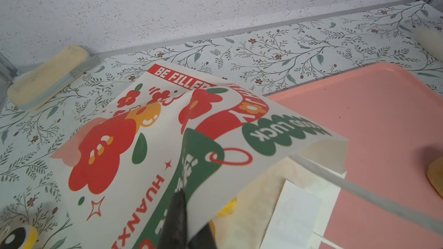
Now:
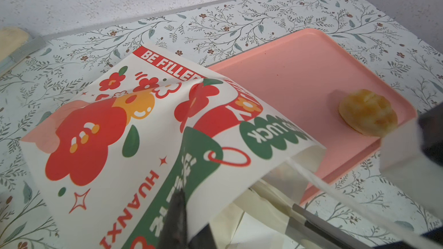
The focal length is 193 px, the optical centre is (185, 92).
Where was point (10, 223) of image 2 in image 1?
[53, 235]
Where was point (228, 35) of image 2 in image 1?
[280, 64]
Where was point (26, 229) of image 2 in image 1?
[65, 245]
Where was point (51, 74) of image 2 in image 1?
[102, 91]
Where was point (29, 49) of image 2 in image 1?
[86, 66]
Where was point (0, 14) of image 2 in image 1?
[67, 33]
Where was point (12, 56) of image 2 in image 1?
[72, 72]
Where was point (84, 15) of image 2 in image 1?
[136, 36]
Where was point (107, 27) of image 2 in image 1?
[155, 48]
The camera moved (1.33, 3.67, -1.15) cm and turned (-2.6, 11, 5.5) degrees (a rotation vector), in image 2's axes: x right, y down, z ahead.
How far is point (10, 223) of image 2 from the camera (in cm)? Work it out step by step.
Same point in image 1: (53, 235)
Lens distortion: small, but non-square pixels can throw off triangulation
Depth ≈ 26.8 cm
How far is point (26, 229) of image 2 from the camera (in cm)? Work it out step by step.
Same point in image 1: (65, 245)
Lens distortion: small, but non-square pixels can throw off triangulation
Depth ≈ 26.5 cm
